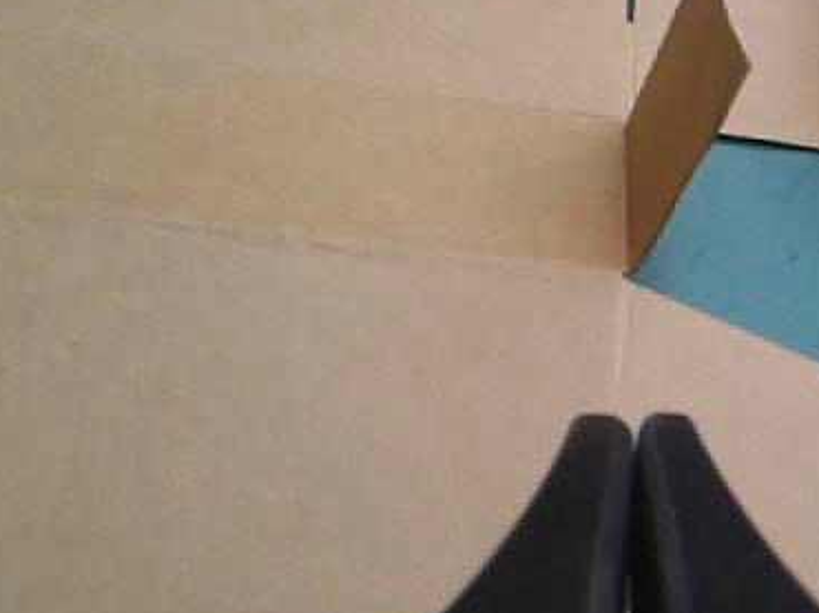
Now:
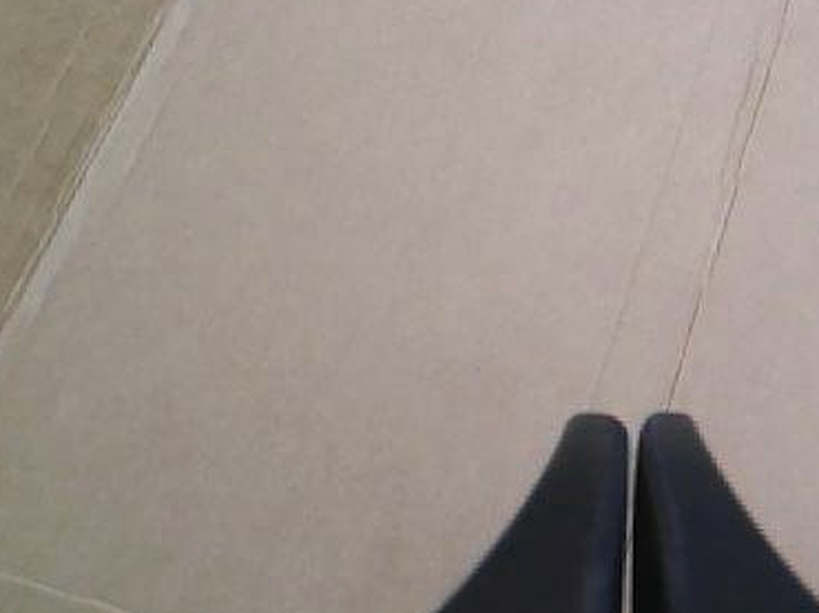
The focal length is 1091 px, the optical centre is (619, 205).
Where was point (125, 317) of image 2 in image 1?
[144, 460]
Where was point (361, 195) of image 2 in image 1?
[392, 390]
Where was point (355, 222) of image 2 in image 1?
[380, 413]
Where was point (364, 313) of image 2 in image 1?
[370, 497]
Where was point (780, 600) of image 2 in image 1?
on the gripper
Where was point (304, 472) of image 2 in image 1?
out of view
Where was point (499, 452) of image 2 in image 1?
out of view
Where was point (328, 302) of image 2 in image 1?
[339, 480]
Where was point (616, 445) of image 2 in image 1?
on the gripper
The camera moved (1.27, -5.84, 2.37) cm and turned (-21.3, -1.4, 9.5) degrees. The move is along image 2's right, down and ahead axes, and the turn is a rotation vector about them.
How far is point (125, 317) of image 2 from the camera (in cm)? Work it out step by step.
In image 1: (144, 460)
Lens distortion: small
Without the rotation = (144, 460) rotated by (21.3, 1.4, -9.5) degrees = (202, 120)
Shift in y = 120 − 317 = -197 px
Pixels from centre = 120 − 205 = -85 px
Depth = (focal length × move down − pixels from centre × move ahead) / shift = (1091 × (-5.84) − (-85) × 2.37) / (-197) = (-6371.44 − (-201.45)) / (-197) = -6169.99 / (-197) = 31.3 cm
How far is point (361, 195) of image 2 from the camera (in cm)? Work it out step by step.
In image 1: (392, 390)
Lens distortion: small
Without the rotation = (392, 390) rotated by (21.3, 1.4, -9.5) degrees = (419, 15)
Shift in y = 15 − 195 = -180 px
Pixels from centre = 15 − 205 = -190 px
Depth = (focal length × move down − pixels from centre × move ahead) / shift = (1091 × (-5.84) − (-190) × 2.37) / (-180) = (-6371.44 − (-450.3)) / (-180) = -5921.14 / (-180) = 32.9 cm
